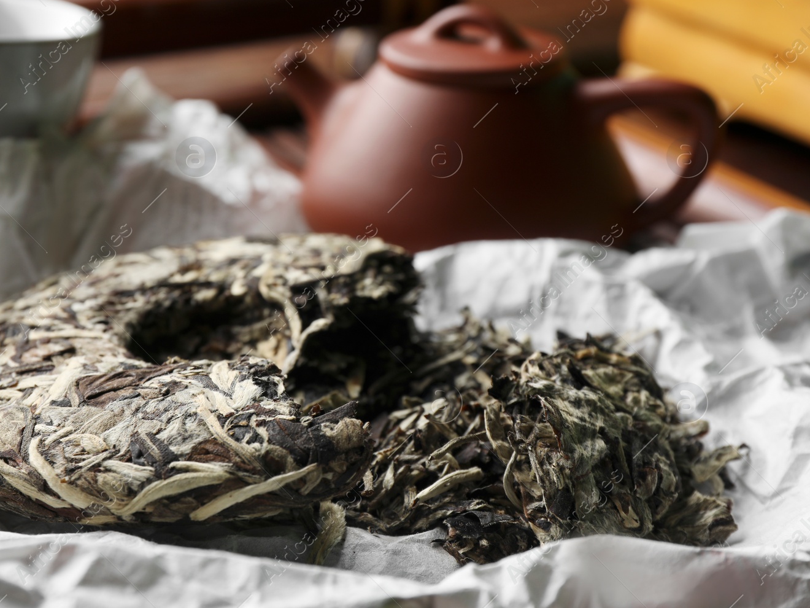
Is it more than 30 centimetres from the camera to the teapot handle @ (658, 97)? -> yes
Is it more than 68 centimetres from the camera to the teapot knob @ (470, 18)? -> no
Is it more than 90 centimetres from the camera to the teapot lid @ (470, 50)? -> no
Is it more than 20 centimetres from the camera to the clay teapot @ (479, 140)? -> yes
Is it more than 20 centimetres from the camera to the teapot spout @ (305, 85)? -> yes
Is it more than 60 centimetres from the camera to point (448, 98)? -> no
